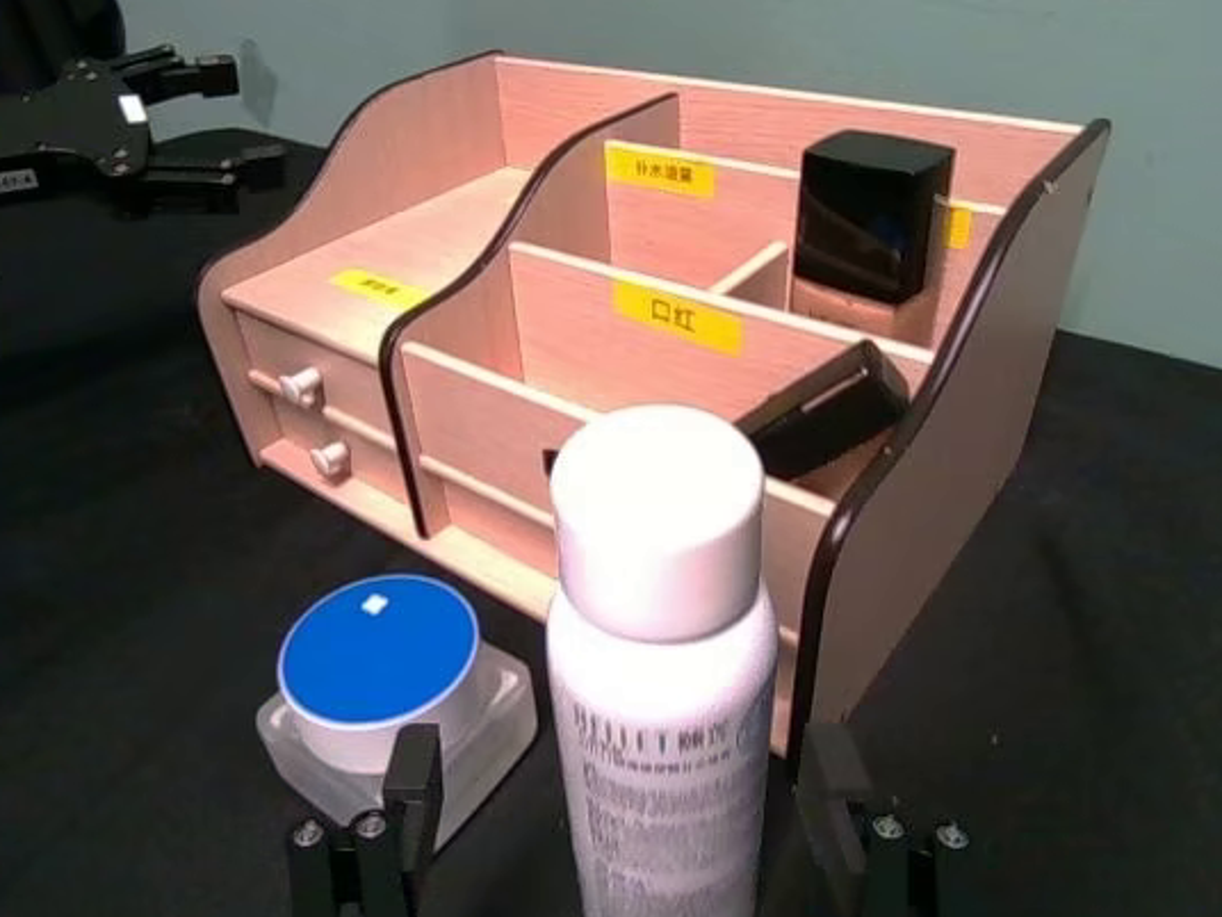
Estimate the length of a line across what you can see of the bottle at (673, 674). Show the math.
Physical size ≈ 4.0 cm
Edges: (550, 674), (774, 674)
Size in the image = 774 − 550 = 224 px
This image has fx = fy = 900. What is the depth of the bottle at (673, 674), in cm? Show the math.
Distance = focal length × physical size / size in the image = 900 × 4.0 / 224 = 16.1 cm
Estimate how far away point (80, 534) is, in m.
0.38
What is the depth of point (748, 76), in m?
0.51
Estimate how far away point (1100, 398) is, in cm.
39.9
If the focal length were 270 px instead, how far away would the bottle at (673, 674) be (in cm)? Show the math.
Distance = focal length × physical size / size in the image = 270 × 4.0 / 224 = 4.8 cm
